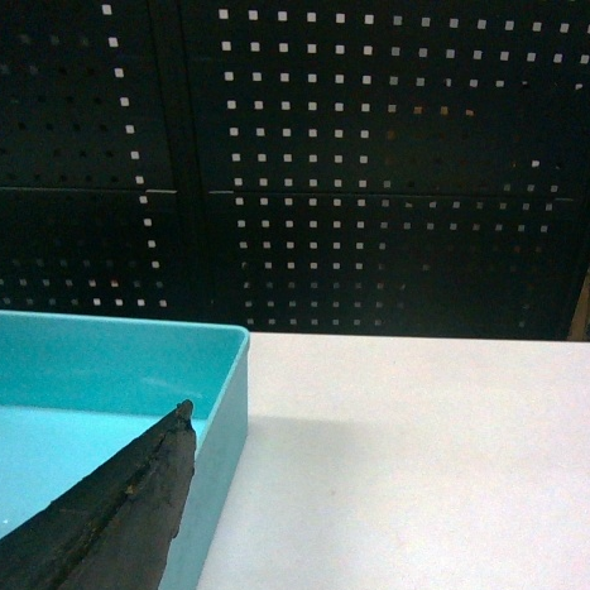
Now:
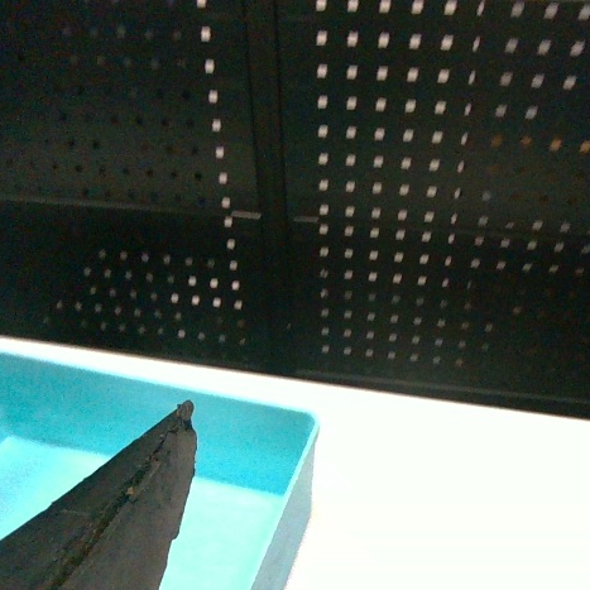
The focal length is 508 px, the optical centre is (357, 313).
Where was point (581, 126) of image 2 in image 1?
[463, 94]
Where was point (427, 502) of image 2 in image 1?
[353, 408]
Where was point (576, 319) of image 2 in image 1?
[477, 271]
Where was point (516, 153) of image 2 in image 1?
[410, 119]
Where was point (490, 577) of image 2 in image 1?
[412, 457]
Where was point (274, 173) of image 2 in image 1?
[187, 148]
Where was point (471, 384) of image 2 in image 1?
hidden
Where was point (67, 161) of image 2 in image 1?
out of view
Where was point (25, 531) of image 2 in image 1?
on the gripper
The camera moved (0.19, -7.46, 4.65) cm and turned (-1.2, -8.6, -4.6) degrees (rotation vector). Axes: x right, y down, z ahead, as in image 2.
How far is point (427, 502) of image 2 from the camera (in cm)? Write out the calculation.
In image 1: (353, 408)
Lens distortion: small
Corrected for the turn = (353, 408) rotated by (1.2, 8.6, 4.6) degrees = (422, 400)
Parallax in y = 400 − 502 = -102 px
Pixels from centre = 400 − 313 = 87 px
Depth = (focal length × move down − pixels from centre × move ahead) / parallax = (508 × (-7.46) − 87 × 4.65) / (-102) = (-3789.68 − 404.55) / (-102) = -4194.23 / (-102) = 41.1 cm
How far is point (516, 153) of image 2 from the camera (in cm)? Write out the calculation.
In image 1: (410, 119)
Lens distortion: small
Corrected for the turn = (410, 119) rotated by (1.2, 8.6, 4.6) degrees = (506, 109)
Parallax in y = 109 − 153 = -44 px
Pixels from centre = 109 − 313 = -204 px
Depth = (focal length × move down − pixels from centre × move ahead) / parallax = (508 × (-7.46) − (-204) × 4.65) / (-44) = (-3789.68 − (-948.6)) / (-44) = -2841.08 / (-44) = 64.6 cm
